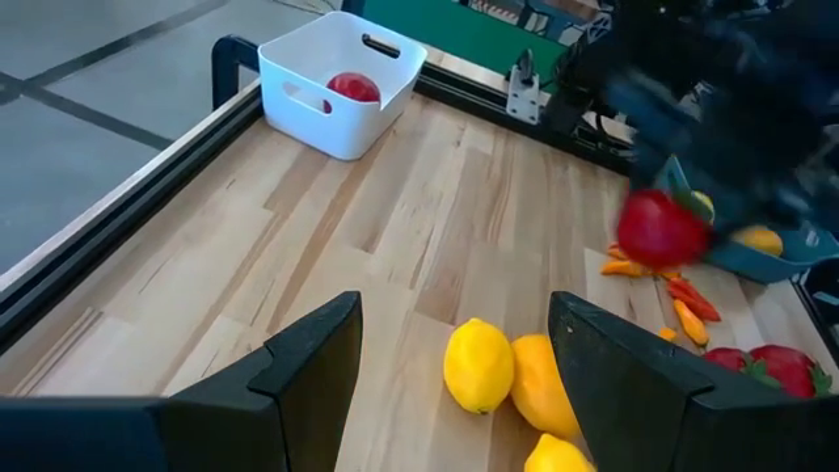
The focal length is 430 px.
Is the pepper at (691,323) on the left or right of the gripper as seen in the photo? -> I'd say right.
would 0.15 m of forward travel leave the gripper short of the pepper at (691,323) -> yes
